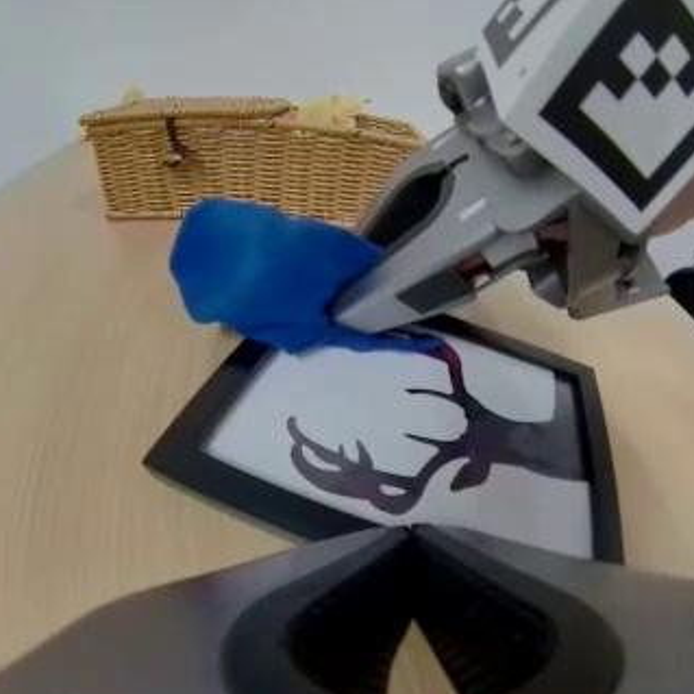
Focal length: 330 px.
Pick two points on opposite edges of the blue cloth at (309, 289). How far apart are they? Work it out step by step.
Actual size ≈ 6.6 cm
Endpoints: (291, 353), (328, 224)
Size in the image = √((328 − 291)² + (353 − 224)²) = 134 px
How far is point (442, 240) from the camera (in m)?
0.121
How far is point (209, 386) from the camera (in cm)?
14.2
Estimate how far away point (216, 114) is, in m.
0.197
